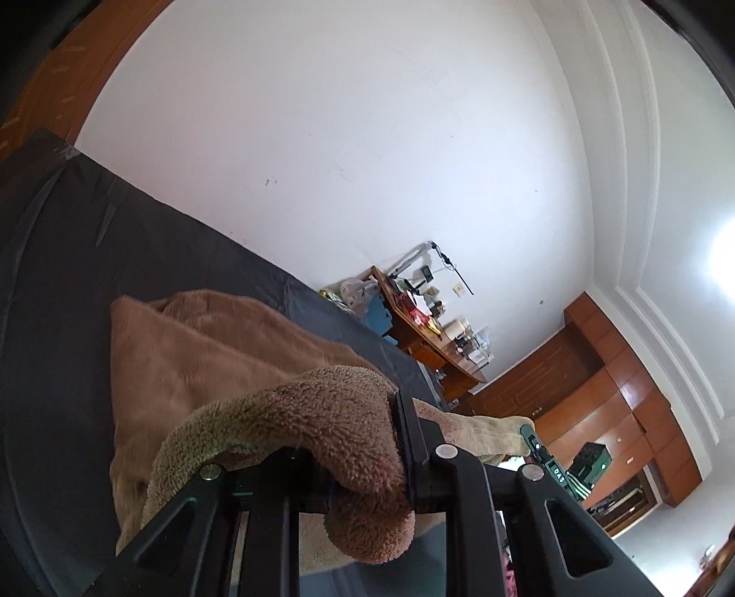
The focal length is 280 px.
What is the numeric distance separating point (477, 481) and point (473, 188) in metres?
2.038

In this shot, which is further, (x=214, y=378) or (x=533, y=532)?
(x=214, y=378)

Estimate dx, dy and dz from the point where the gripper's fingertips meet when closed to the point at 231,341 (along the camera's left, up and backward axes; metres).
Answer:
(0.170, 0.007, -0.175)

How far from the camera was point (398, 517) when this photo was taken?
0.223 feet

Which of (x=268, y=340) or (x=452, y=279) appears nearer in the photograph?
(x=268, y=340)

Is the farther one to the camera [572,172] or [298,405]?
[572,172]

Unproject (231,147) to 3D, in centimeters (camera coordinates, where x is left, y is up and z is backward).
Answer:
(73.3, 88.1, -111.9)

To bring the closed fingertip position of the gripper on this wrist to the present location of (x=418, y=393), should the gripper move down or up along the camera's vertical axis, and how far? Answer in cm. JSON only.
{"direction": "down", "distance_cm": 16.3}

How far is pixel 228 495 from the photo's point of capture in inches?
2.37

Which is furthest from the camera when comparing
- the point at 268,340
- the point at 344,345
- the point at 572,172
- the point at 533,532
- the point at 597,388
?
the point at 597,388

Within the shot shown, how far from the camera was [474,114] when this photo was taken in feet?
4.368

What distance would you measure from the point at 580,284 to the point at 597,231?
3.267 feet

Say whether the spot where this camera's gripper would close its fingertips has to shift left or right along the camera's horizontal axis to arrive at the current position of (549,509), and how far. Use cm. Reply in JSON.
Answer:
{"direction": "right", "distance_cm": 4.8}

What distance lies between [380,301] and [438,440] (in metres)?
1.832

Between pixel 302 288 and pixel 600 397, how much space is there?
3680 millimetres

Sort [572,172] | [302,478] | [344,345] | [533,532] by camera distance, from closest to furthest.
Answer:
1. [533,532]
2. [302,478]
3. [344,345]
4. [572,172]

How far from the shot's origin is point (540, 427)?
2.849 metres

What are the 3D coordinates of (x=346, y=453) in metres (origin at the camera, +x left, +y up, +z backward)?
(0.008, -0.037, -0.071)

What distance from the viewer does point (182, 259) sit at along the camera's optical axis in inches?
12.86

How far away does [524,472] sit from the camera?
6.5 cm

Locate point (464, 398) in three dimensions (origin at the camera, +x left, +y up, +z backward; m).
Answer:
(-1.454, -1.290, -4.220)

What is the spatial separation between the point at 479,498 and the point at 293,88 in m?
1.584

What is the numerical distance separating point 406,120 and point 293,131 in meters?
0.628

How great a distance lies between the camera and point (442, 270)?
7.177 ft

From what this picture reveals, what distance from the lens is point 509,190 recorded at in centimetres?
180.6

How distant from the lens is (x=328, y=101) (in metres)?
1.117

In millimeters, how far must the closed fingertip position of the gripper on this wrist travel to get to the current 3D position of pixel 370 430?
50
